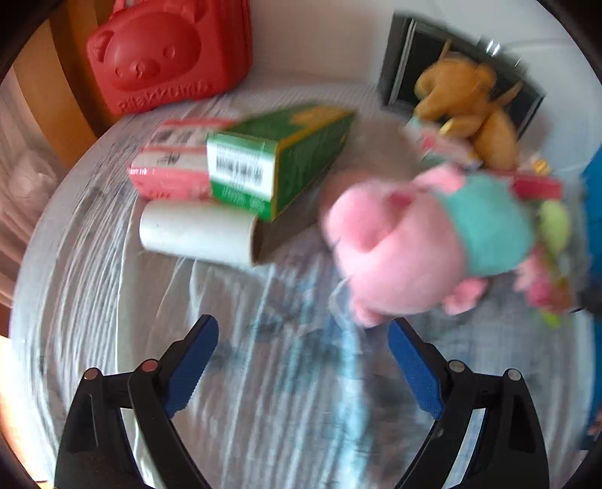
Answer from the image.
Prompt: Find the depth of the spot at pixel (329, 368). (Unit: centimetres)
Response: 15.3

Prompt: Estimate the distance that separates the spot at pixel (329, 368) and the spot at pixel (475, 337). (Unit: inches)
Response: 5.6

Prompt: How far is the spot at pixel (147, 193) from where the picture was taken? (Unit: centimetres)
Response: 20.5

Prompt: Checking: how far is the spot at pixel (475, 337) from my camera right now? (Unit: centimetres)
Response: 16.1

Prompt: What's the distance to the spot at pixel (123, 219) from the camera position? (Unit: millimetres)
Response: 202

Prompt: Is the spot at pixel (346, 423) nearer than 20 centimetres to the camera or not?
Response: yep

